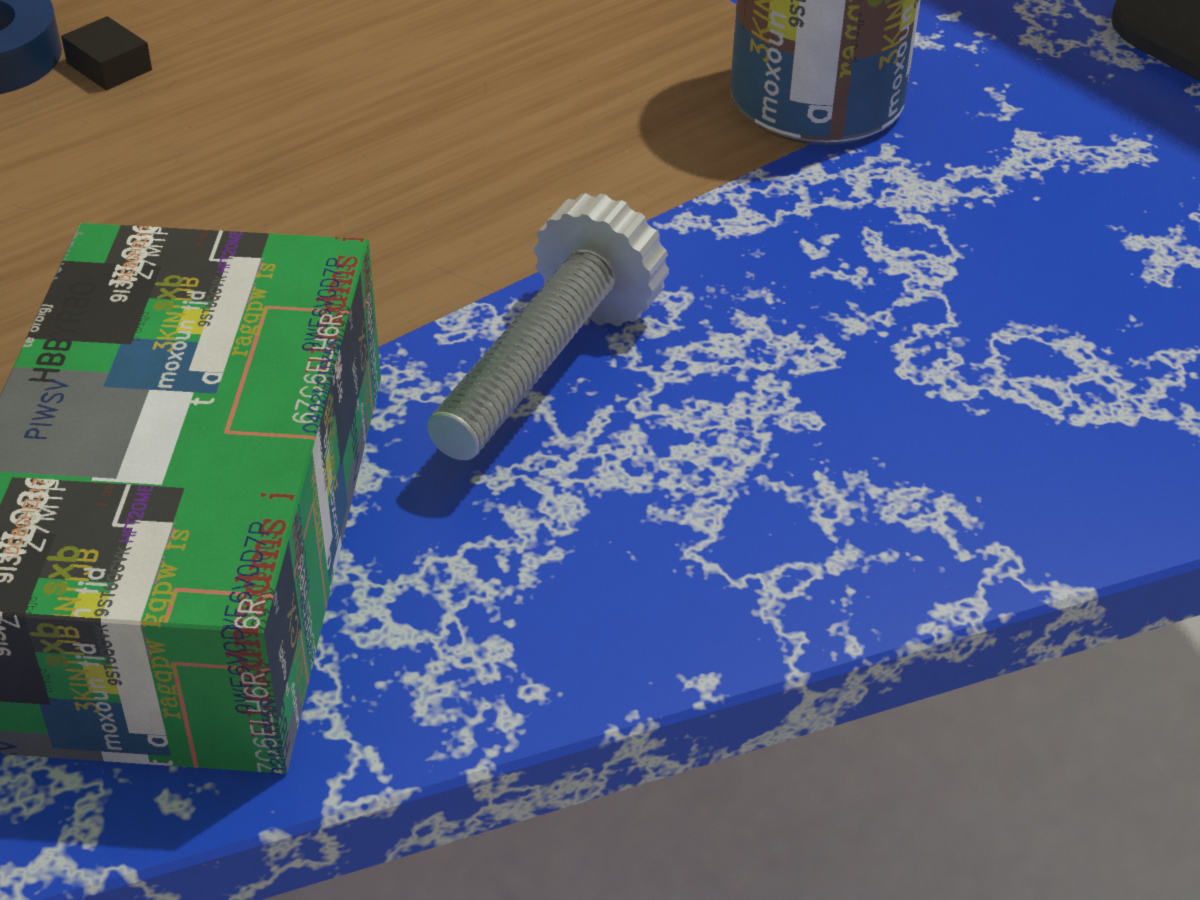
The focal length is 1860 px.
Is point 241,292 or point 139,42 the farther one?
point 139,42

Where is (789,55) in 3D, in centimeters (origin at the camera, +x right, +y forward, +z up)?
(7.5, 73.9, 15.7)

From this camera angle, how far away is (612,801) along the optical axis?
1.311 meters

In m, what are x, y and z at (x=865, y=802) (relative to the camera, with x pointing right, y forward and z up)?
(0.188, 1.314, -0.249)

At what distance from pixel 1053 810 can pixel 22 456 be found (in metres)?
0.949

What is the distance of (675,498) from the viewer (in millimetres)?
617

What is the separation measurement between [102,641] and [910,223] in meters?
0.372

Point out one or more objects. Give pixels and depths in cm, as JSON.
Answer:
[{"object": "box", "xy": [179, 492], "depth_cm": 52.6}, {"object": "bolt", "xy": [583, 281], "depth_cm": 64.9}]

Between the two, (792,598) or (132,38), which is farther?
(132,38)

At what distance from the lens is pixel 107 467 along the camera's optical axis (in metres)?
0.533

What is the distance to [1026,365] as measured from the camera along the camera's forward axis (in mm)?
669

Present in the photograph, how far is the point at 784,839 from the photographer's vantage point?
1290 millimetres

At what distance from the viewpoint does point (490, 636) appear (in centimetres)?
57.2

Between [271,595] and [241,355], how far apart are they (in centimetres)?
10.0

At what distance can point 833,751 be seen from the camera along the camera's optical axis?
1.346 m

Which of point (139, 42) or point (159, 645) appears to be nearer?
point (159, 645)

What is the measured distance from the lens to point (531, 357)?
0.622 m

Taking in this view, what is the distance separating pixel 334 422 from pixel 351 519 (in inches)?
1.84
